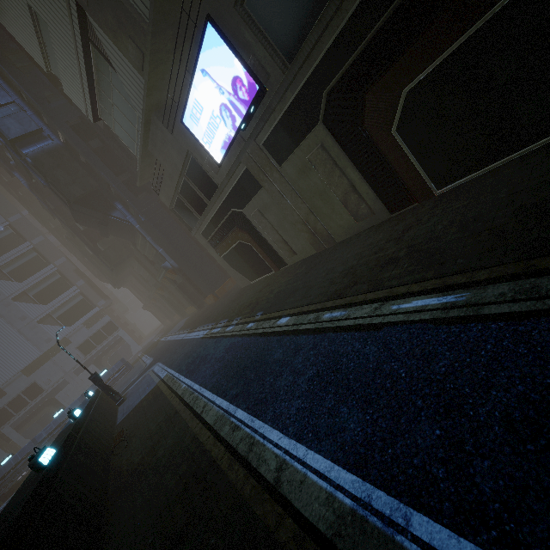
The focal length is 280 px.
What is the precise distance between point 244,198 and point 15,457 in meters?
38.7

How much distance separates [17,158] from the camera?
95.6 ft

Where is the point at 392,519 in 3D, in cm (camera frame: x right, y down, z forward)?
(121, 251, 283)

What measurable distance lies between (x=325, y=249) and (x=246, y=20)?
9.33 metres

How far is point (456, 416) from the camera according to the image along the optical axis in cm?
319

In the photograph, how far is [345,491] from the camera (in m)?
3.39

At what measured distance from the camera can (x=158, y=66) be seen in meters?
13.1

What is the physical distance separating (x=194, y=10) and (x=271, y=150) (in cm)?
682

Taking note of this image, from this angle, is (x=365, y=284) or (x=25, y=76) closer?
(x=365, y=284)

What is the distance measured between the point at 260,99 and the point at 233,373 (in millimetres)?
10121

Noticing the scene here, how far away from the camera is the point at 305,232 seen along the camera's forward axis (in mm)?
14125

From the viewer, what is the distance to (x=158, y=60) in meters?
12.8

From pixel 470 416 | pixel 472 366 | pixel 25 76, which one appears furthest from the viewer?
pixel 25 76

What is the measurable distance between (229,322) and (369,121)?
1215 centimetres

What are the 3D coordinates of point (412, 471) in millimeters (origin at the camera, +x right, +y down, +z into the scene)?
(1524, 2183, 3057)

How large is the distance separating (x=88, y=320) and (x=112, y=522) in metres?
62.8

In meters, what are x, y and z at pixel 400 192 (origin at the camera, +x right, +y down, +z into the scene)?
(4.47, -2.94, 9.84)

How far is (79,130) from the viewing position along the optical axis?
2728cm

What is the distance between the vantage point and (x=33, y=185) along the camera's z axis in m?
36.2

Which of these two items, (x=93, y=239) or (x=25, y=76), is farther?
(x=93, y=239)

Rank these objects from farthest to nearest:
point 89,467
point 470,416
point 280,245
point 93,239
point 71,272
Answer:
point 71,272
point 93,239
point 280,245
point 89,467
point 470,416

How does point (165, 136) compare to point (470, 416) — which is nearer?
point (470, 416)

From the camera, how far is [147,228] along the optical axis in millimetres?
29062
